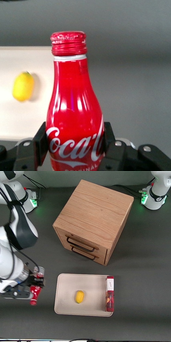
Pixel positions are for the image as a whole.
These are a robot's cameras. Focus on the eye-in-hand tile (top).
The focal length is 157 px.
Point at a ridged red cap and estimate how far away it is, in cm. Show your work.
Location: (68, 43)
Opposite edges: (52, 44), (85, 42)
Size in the image = √((85 - 52)² + (44 - 42)²) = 33 px
Real size ≈ 2.5 cm
Depth = focal length × real size / size in the image = 157 × 2.5 / 33 = 11.9 cm
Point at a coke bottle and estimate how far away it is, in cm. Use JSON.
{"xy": [73, 118], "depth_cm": 11.4}
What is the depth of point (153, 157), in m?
0.090
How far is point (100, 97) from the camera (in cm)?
43.2
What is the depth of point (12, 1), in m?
0.450
